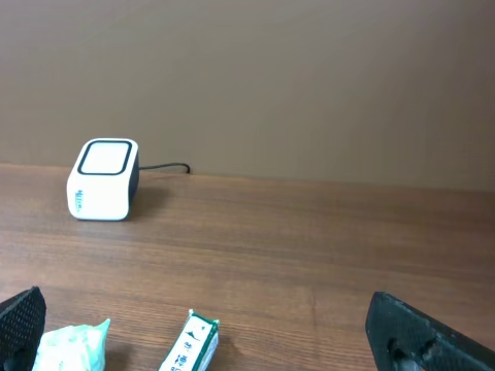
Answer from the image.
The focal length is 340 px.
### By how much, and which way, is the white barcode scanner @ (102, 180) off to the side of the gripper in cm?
It's 15.1 cm to the left.

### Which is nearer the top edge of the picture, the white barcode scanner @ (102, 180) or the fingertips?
The white barcode scanner @ (102, 180) is closer to the top edge than the fingertips.

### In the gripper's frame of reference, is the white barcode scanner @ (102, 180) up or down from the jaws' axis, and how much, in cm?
Go 12.3 cm down.

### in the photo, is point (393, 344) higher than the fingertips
No.

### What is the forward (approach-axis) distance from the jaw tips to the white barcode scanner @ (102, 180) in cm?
36.4 cm in the pointing direction.

